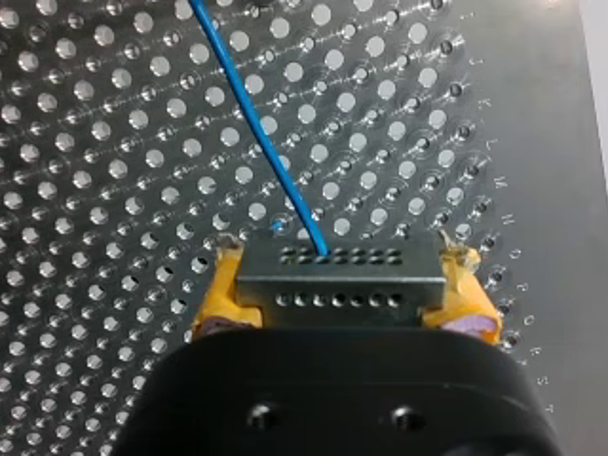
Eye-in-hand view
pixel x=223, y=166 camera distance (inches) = 11.4
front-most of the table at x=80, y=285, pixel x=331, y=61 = pixel x=331, y=61
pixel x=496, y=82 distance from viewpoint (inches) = 10.4
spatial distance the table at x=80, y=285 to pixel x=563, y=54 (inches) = 10.8
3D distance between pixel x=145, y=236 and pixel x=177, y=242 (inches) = 0.7
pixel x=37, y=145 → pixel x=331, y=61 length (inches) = 6.0
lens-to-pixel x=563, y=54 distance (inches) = 10.1
